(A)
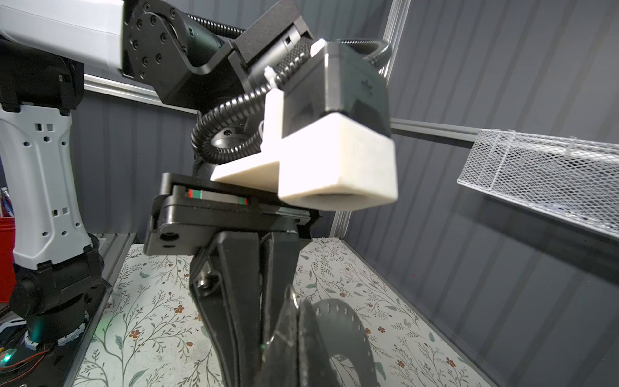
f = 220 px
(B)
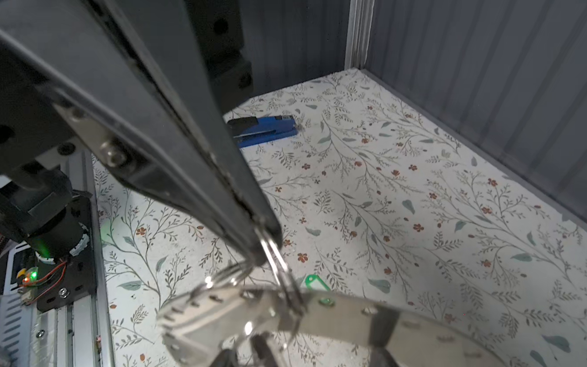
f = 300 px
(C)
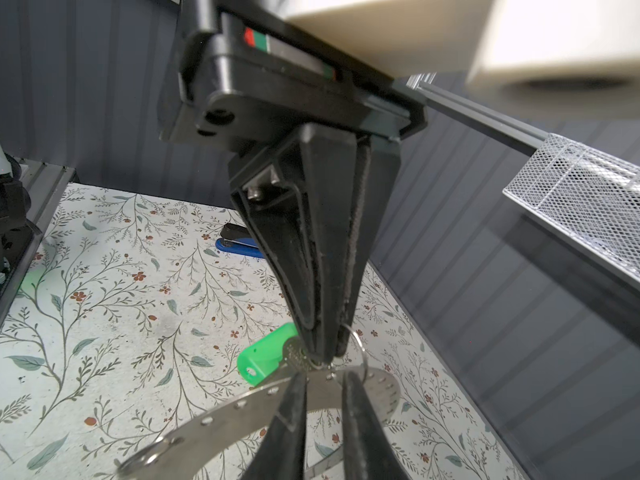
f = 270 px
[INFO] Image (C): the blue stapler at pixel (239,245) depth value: 23.3 inches
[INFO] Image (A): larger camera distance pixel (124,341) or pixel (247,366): Pixel (124,341)
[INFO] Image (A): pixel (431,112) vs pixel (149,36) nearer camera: Pixel (149,36)
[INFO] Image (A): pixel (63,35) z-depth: 7.2 inches
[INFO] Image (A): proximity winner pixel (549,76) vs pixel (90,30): Pixel (90,30)
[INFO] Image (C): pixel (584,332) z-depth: 17.6 inches
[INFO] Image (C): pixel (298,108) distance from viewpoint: 3.0 inches
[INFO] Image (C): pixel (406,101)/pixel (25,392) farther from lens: Pixel (25,392)
